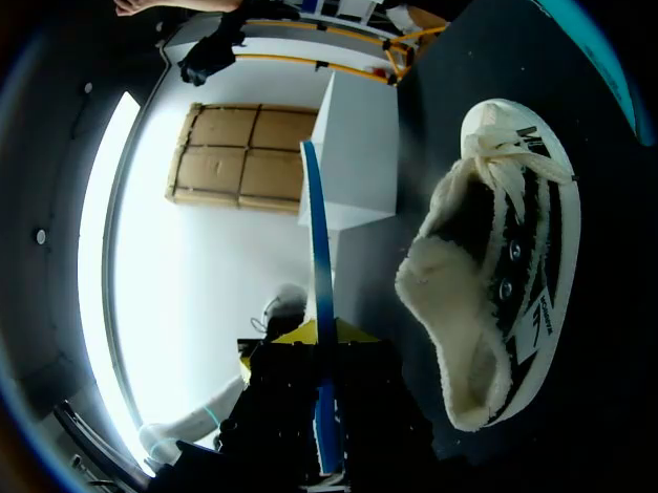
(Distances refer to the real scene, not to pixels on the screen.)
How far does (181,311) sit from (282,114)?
1.665 metres

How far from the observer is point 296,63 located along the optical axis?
1.498 m

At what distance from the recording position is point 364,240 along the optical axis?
1.652 ft

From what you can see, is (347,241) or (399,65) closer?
(347,241)

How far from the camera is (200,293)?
1411 millimetres

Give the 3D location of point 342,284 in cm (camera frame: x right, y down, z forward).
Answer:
(3.9, 11.0, 62.9)

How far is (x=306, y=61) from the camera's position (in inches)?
40.78

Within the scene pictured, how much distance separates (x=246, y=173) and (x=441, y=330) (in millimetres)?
1481

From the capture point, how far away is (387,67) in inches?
59.48

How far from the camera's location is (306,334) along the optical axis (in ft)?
0.320

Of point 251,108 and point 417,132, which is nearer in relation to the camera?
point 417,132

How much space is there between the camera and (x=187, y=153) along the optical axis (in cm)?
128.5

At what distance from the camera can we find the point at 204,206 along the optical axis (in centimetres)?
142.5

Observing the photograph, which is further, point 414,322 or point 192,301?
point 192,301

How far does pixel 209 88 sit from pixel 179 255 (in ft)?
4.878

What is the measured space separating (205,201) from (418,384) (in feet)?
5.125

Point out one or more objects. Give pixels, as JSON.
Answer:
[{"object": "insole", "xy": [319, 308]}]

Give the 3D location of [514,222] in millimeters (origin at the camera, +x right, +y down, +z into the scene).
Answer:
(88, -10, 77)
